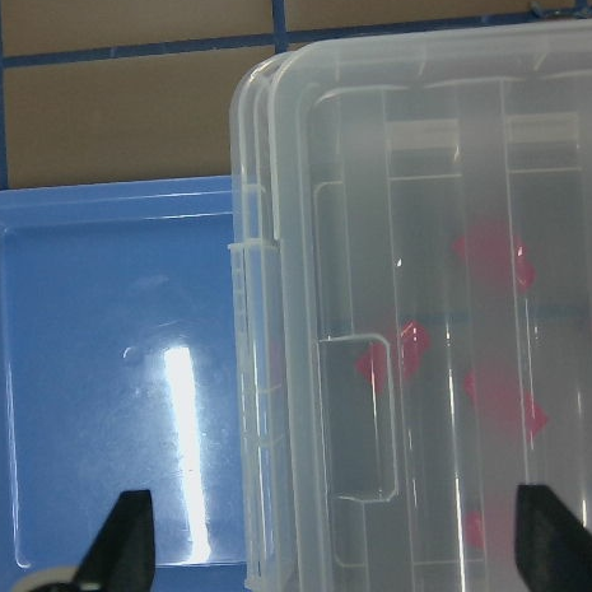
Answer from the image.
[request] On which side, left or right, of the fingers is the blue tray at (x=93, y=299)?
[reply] Left
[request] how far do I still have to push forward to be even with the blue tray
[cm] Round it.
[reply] 33 centimetres
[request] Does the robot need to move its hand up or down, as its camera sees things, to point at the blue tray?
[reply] Up
